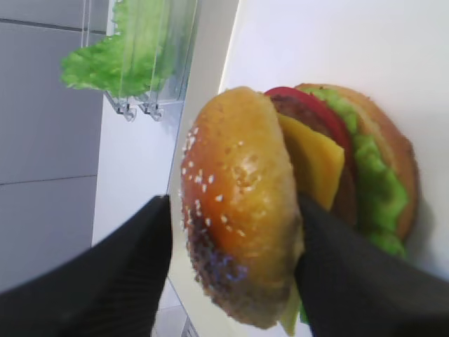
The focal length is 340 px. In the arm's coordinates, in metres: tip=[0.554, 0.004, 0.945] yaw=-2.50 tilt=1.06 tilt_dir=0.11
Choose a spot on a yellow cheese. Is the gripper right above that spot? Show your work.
Yellow cheese: at (317, 158)
Going straight down, the gripper lands at: (228, 232)
Offset right in the picture ≈ 0.019 m
Offset up in the picture ≈ 0.026 m
Picture right, in the arm's axes = (cos(yaw), sin(yaw)) = (cos(-2.50), sin(-2.50)) = (-0.801, -0.598)
Picture up, in the arm's axes = (-sin(yaw), cos(yaw)) = (0.598, -0.801)
Move = offset right * picture right + offset up * picture up = 0.019 * (-0.801, -0.598) + 0.026 * (0.598, -0.801) = (0.000, -0.032) m
Goal = tip + move = (0.554, 0.004) + (0.000, -0.032) = (0.554, -0.028) m
Length of the move = sqrt(0.000^2 + (-0.032)^2) = 0.032 m
Lined up (within 0.02 m)? 0.032 >= 0.02, so no
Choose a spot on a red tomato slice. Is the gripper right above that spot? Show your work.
Red tomato slice: at (332, 122)
Going straight down, the gripper lands at: (228, 232)
Offset right in the picture ≈ 0.008 m
Offset up in the picture ≈ 0.043 m
Picture right, in the arm's axes = (cos(yaw), sin(yaw)) = (cos(-2.50), sin(-2.50)) = (-0.801, -0.598)
Picture up, in the arm's axes = (-sin(yaw), cos(yaw)) = (0.598, -0.801)
Move = offset right * picture right + offset up * picture up = 0.008 * (-0.801, -0.598) + 0.043 * (0.598, -0.801) = (0.019, -0.039) m
Goal = tip + move = (0.554, 0.004) + (0.019, -0.039) = (0.573, -0.035) m
Length of the move = sqrt(0.019^2 + (-0.039)^2) = 0.043 m
Lined up (within 0.02 m)? 0.043 >= 0.02, so no
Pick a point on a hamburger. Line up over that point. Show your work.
Hamburger: at (318, 140)
Going straight down, the gripper lands at: (228, 232)
Offset right in the picture ≈ 0.018 m
Offset up in the picture ≈ 0.033 m
Picture right, in the arm's axes = (cos(yaw), sin(yaw)) = (cos(-2.50), sin(-2.50)) = (-0.801, -0.598)
Picture up, in the arm's axes = (-sin(yaw), cos(yaw)) = (0.598, -0.801)
Move = offset right * picture right + offset up * picture up = 0.018 * (-0.801, -0.598) + 0.033 * (0.598, -0.801) = (0.005, -0.037) m
Goal = tip + move = (0.554, 0.004) + (0.005, -0.037) = (0.559, -0.033) m
Length of the move = sqrt(0.005^2 + (-0.037)^2) = 0.037 m
Lined up before moving (within 0.02 m)? 0.037 >= 0.02, so no
